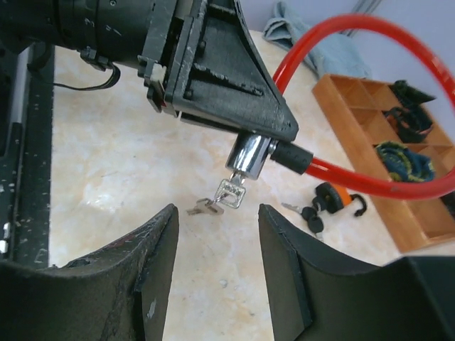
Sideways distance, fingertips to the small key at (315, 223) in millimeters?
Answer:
right 124
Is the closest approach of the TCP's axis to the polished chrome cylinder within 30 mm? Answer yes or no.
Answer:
yes
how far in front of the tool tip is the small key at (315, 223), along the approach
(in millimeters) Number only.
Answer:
110
